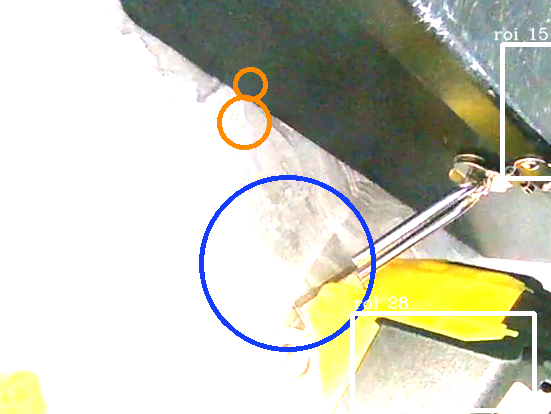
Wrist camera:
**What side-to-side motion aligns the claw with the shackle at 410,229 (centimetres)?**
About 4.1 cm to the right.

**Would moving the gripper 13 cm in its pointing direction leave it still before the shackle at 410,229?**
nope

